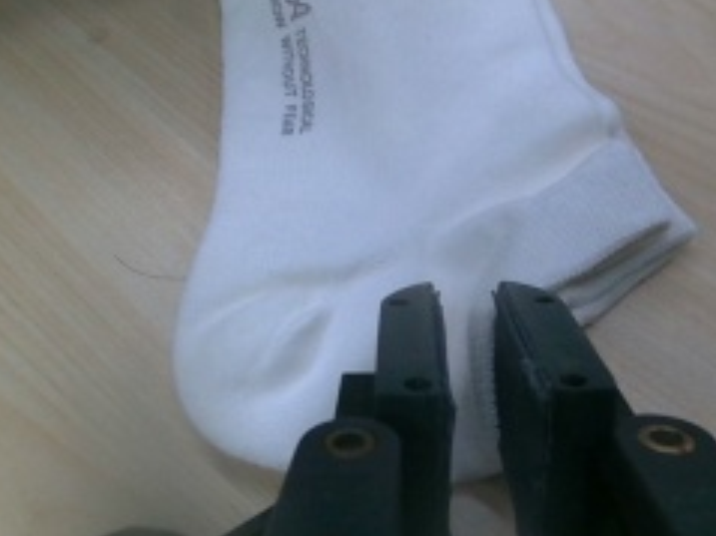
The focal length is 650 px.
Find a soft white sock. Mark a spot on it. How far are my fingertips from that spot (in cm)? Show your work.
Where the fingertips would meet: at (460, 336), depth ≈ 11.2 cm
Soft white sock: at (435, 163), depth ≈ 13.3 cm
Forward = object depth - fingertip depth = 13.3 - 11.2 = 2.1 cm
Right of the fingertips ≈ -0.3 cm
Down from the fingertips ≈ -3.4 cm
Straight-line distance = sqrt(forward^2 + right^2 + down^2) = sqrt(2.1^2 + (-0.3)^2 + (-3.4)^2) = 4.0 cm
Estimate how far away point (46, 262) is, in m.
0.141
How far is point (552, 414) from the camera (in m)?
0.073
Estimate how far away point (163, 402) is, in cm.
12.4
